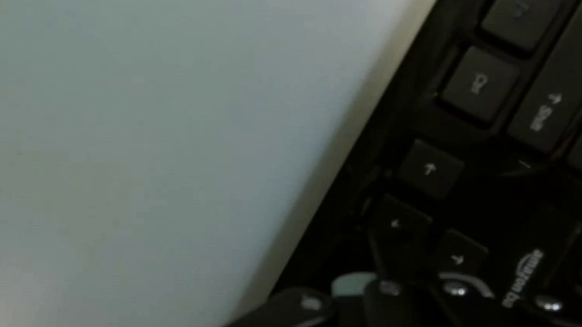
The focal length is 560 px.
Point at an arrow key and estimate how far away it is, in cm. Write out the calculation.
Pixel: (430, 169)
Edges: (406, 155), (454, 184)
Apparent span = sqrt((454 - 406)**2 + (184 - 155)**2) = 56 px
Physical span ~ 1.7 cm
Distance = focal length * physical span / apparent span = 560 * 1.7 / 56 = 17.0 cm
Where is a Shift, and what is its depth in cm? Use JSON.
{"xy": [570, 74], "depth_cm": 16.3}
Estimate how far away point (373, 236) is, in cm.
16.5
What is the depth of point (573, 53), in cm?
16.3
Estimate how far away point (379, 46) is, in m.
0.186
